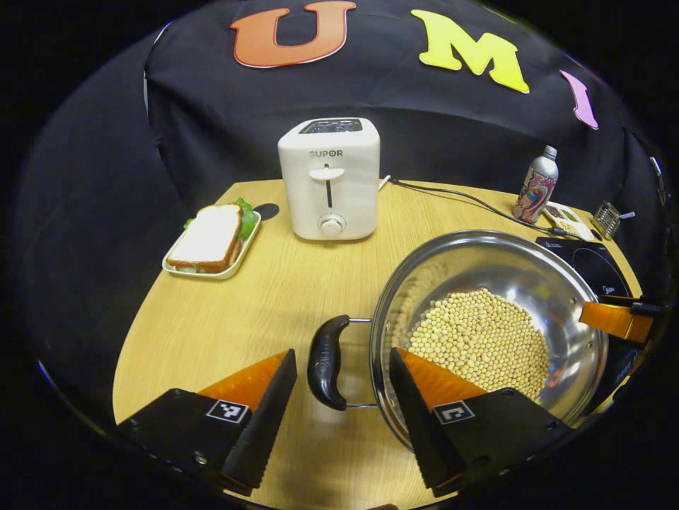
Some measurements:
Input: Tell me whether the spot at column 348, row 408 is closer to the camera than the pot at column 489, row 240. Yes or no?
Output: Yes.
Input: What's the distance from my viewpoint to the spot at column 363, row 309?
Output: About 23.3 cm.
Input: From the camera's point of view, which is nearer: the spot at column 460, row 193 or the table at column 295, row 284?
Output: I'd say the table at column 295, row 284.
Input: Depth of the spot at column 255, row 397 from the viewer?
Output: Approximately 8.3 cm.
Input: Estimate the camera's range to the spot at column 480, row 269.
Output: Approximately 21.6 cm.
Input: Which is closer: the spot at column 416, row 176, the spot at column 470, row 359?
Output: The nearer one is the spot at column 470, row 359.
